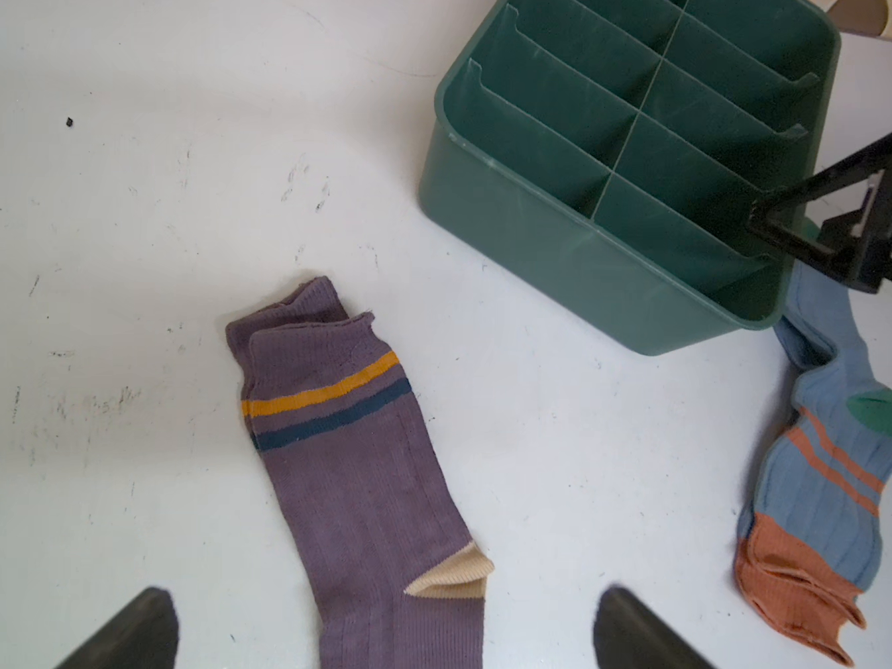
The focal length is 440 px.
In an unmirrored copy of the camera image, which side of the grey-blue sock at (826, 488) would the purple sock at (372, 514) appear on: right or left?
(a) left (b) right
(a)

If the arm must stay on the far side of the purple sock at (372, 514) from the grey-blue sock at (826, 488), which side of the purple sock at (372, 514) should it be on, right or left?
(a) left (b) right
(a)

